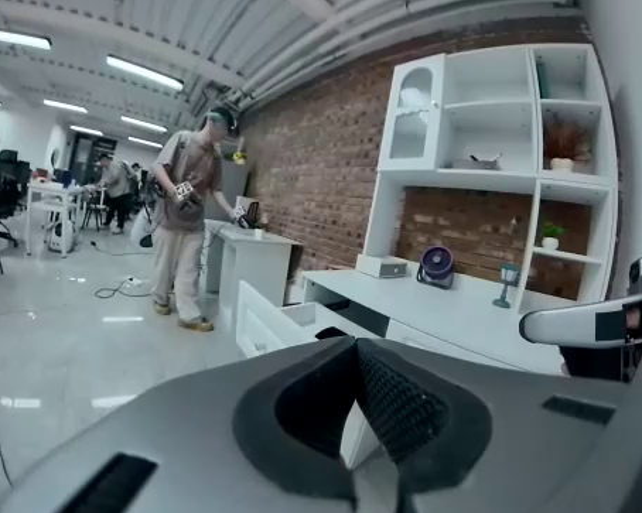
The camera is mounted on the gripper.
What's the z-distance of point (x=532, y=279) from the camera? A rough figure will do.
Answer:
About 0.7m
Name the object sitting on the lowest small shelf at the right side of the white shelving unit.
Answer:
It is a small green plant in a white pot.
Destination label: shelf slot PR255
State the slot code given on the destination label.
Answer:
The slot code is PR255.
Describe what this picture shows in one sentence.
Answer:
A wide-angle view past a dark gripper shows a white desk with shelves and an open drawer against a brick wall, while a person stands at another white desk to the left in a workshop-like office.
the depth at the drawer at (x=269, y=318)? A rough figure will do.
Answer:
About 0.5m
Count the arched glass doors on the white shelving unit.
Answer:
Just one.
